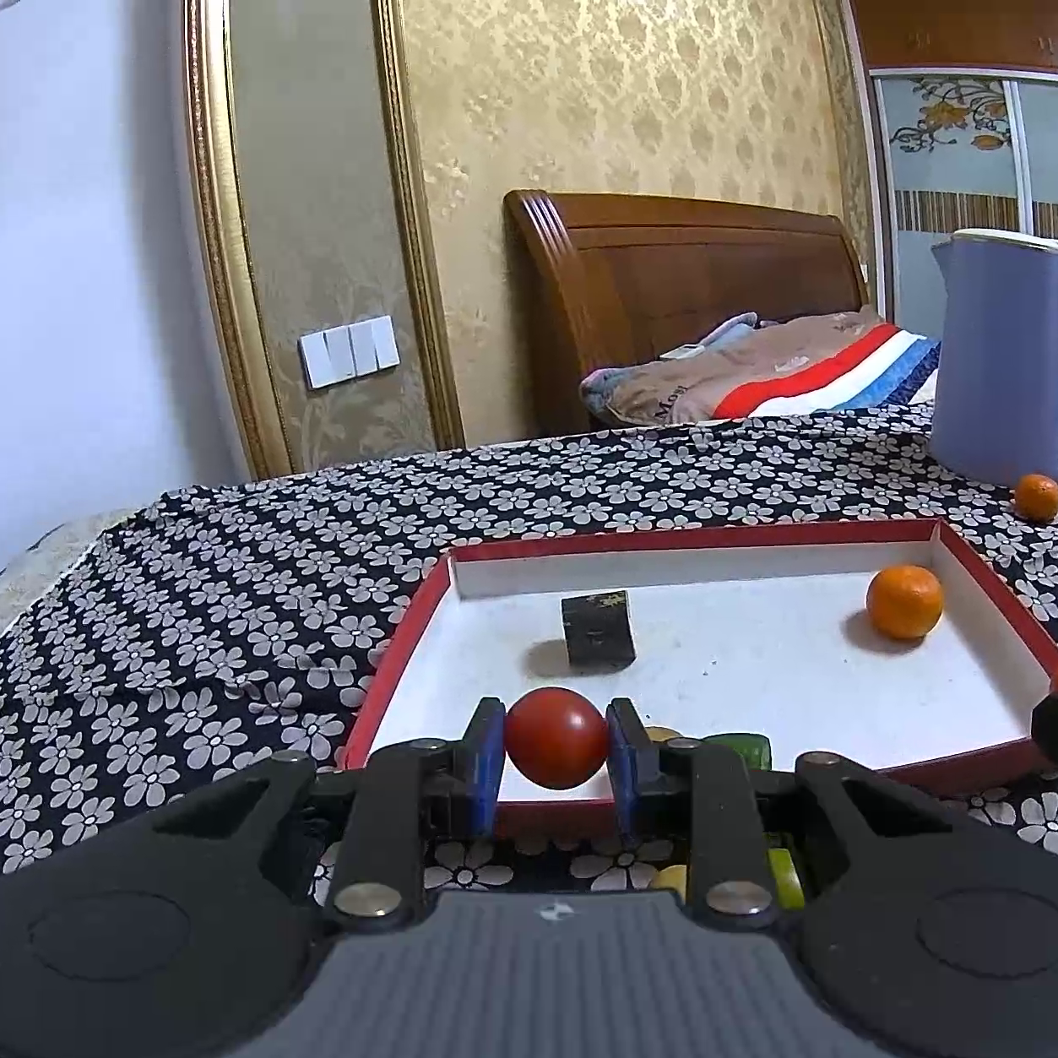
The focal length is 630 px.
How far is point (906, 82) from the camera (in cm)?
233.7
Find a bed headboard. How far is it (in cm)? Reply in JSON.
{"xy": [619, 279], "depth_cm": 131.4}
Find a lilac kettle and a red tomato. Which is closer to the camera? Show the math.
Lilac kettle: pixel (1008, 413), depth: about 45.0 cm
Red tomato: pixel (553, 729), depth: about 13.4 cm
Comparison: 13.4 < 45.0
Answer: red tomato
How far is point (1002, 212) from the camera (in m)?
2.330
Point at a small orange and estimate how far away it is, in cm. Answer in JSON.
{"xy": [905, 599], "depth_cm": 29.4}
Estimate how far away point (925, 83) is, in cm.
226.3
